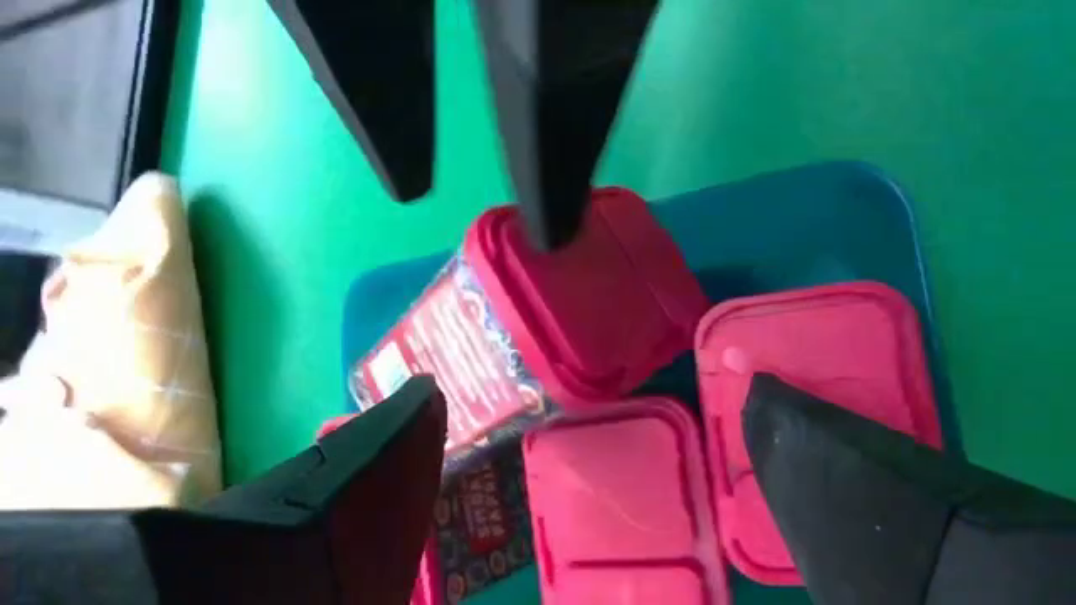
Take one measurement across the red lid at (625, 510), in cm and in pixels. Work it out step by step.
Physical size ≈ 4.5 cm
Opposite edges: (534, 526), (708, 497)
Size in pixels = √((708 − 534)² + (526 − 497)²) = 176 px
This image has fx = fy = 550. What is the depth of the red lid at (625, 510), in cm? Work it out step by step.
Depth = focal length × physical size ÷ size in pixels = 550 × 4.5 ÷ 176 = 14.1 cm
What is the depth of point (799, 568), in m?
0.086
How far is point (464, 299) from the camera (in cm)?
11.8
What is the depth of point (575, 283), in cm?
11.8
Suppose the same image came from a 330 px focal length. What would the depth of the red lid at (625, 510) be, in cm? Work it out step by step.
Depth = focal length × physical size ÷ size in pixels = 330 × 4.5 ÷ 176 = 8.4 cm
